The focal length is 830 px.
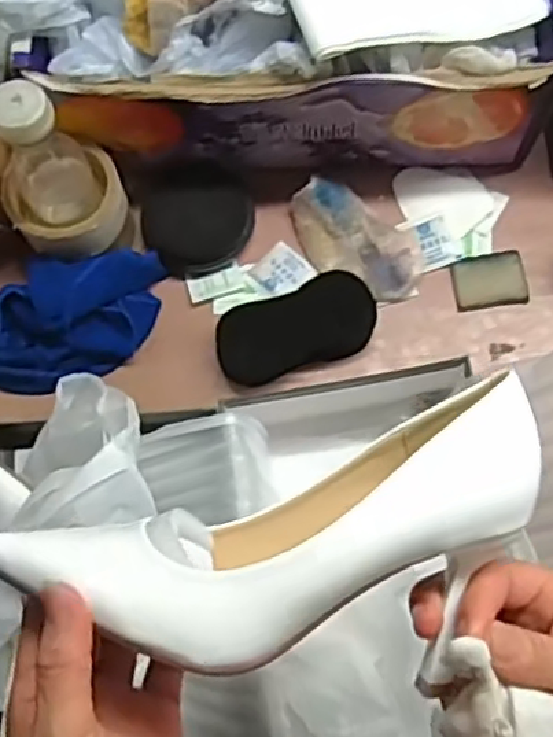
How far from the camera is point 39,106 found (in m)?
0.537

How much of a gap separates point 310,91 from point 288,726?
43.0cm

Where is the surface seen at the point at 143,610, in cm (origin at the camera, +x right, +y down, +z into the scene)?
(-5.2, 9.3, 32.7)

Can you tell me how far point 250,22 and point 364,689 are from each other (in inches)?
18.11

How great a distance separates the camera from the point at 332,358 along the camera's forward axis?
675 millimetres

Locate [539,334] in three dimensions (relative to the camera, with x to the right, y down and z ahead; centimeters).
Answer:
(21.4, -2.8, 66.5)

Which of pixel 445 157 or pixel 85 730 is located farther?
pixel 445 157

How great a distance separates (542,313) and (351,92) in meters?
0.238

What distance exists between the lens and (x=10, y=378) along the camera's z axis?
25.93 inches

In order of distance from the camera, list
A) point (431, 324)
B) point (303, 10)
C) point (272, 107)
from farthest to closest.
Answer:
1. point (431, 324)
2. point (272, 107)
3. point (303, 10)

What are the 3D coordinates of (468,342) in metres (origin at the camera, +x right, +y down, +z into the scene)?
(0.156, -0.022, 0.669)

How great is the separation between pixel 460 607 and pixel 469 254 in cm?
39.3

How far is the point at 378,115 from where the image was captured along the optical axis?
24.53 inches

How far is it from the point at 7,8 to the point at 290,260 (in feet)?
0.927

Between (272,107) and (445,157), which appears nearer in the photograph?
(272,107)

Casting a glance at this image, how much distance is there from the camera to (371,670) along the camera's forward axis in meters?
0.532

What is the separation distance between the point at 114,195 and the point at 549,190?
366 millimetres

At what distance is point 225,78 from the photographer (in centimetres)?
59.0

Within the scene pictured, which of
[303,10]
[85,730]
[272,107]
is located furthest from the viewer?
[272,107]

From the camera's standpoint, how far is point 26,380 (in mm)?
660

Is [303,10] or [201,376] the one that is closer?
[303,10]

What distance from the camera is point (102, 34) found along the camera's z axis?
1.919ft

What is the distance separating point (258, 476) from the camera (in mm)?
562
